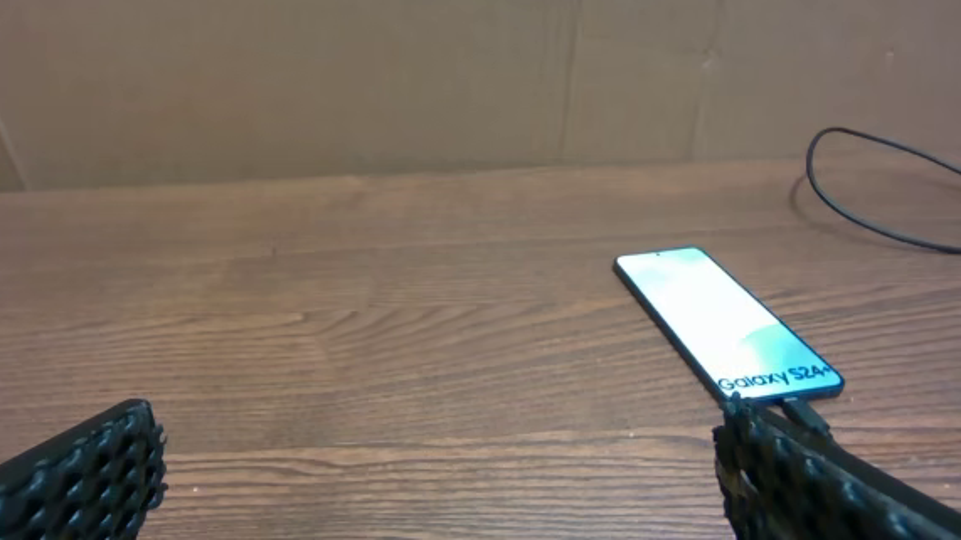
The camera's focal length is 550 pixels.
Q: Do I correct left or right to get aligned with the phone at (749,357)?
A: From the hand's current position, the phone at (749,357) is to the right.
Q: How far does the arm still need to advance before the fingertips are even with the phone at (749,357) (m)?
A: The fingertips would come level with the phone at (749,357) after a forward move of 0.197 m.
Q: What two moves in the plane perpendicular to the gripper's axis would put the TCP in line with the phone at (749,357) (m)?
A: Aligning the claw with the phone at (749,357) in the gripper frame takes 0.200 m right and 0.140 m down.
